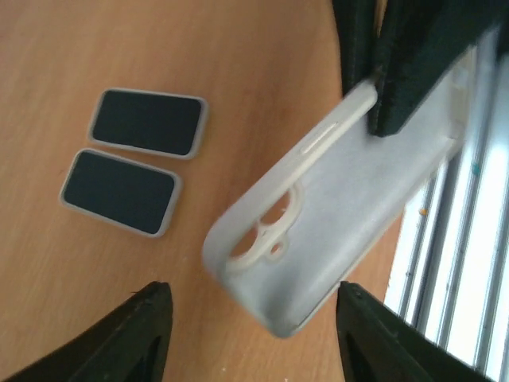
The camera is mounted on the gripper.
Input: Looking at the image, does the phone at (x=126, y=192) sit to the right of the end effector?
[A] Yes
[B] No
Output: B
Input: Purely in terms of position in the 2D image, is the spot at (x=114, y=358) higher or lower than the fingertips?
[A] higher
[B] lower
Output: B
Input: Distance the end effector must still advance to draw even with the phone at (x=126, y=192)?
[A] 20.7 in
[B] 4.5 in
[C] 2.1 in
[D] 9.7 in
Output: D
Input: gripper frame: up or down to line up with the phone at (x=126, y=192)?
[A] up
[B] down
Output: B
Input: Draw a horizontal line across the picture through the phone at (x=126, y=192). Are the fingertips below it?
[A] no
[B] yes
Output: B
